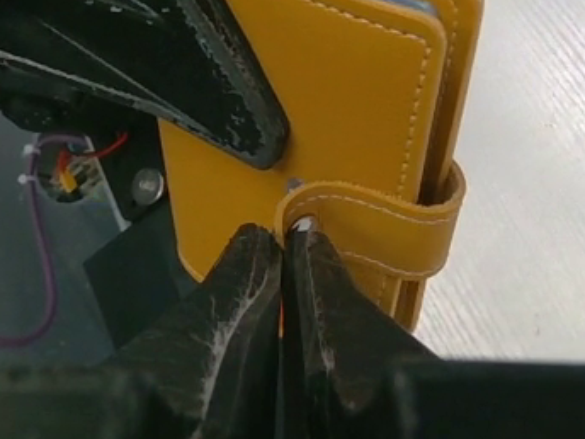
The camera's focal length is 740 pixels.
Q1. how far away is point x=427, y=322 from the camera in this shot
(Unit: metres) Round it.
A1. 0.46 m or so.

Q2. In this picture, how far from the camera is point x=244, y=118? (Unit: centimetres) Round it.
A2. About 15 cm from the camera.

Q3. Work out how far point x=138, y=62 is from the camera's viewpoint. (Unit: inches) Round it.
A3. Close to 6 in.

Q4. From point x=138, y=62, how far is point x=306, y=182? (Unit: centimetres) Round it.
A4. They're about 4 cm apart.

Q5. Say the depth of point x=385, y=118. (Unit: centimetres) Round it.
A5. Somewhere near 13 cm.

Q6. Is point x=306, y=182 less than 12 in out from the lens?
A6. Yes

